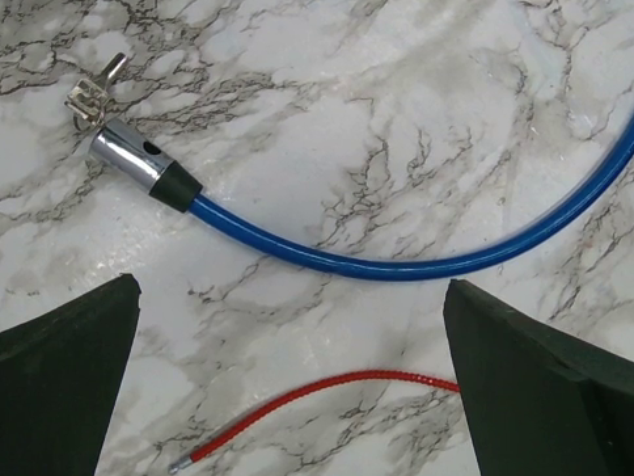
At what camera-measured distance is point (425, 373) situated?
32.5 centimetres

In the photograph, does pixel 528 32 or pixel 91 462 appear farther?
pixel 528 32

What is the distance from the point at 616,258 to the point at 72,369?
13.57 inches

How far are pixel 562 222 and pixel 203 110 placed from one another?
0.233 m

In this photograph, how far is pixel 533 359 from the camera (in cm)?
9.2

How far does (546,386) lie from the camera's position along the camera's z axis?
0.088 meters

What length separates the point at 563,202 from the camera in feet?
1.099

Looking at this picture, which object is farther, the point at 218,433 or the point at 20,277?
the point at 218,433

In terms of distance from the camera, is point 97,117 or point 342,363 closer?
point 97,117

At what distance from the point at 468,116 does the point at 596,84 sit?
0.093 metres

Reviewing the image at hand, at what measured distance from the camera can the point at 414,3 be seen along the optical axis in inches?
12.39

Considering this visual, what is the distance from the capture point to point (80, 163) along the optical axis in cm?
28.8

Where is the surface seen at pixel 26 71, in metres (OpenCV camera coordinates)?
(-0.163, -0.093, 0.282)

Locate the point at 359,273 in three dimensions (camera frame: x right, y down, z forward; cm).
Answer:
(2.5, 2.1, 30.6)

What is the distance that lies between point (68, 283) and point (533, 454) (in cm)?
26.7

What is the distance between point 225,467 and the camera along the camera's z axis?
30.8 centimetres

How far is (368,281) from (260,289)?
0.219ft

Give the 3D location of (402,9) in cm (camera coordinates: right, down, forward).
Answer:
(5.3, -14.1, 31.4)

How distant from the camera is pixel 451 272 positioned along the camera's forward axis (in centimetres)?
31.6

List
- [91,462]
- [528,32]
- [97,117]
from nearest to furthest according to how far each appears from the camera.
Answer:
[91,462], [97,117], [528,32]

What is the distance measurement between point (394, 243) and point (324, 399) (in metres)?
0.105

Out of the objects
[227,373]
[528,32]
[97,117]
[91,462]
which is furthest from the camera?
[528,32]

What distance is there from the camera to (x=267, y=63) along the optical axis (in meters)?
0.302
